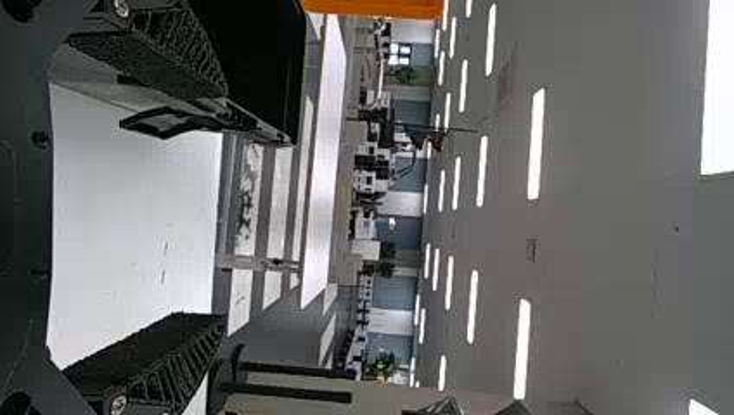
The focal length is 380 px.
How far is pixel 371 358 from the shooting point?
1182.2cm

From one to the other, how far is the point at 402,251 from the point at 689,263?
9.763 meters

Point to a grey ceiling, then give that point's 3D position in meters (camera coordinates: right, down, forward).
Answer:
(615, 215), at (1.840, 0.071, 2.762)

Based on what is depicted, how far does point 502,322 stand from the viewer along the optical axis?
500.5 centimetres

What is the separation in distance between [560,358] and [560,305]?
0.475 metres

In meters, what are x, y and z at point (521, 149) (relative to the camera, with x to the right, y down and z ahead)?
(2.026, -0.738, 4.902)

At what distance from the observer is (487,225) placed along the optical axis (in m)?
6.193

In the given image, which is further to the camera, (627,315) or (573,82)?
(573,82)

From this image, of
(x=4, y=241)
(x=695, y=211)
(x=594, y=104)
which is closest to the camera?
(x=4, y=241)

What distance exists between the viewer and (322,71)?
139.9cm

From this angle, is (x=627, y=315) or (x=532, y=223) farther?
(x=532, y=223)

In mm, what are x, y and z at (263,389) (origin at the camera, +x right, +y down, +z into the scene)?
(-660, 1182, 2389)

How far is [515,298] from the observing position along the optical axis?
15.265 ft

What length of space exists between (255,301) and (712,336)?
9.638 ft

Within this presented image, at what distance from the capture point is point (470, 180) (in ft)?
25.557

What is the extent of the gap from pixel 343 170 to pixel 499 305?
3.840 metres

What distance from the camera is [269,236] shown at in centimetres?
331.8

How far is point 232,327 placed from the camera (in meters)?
2.655
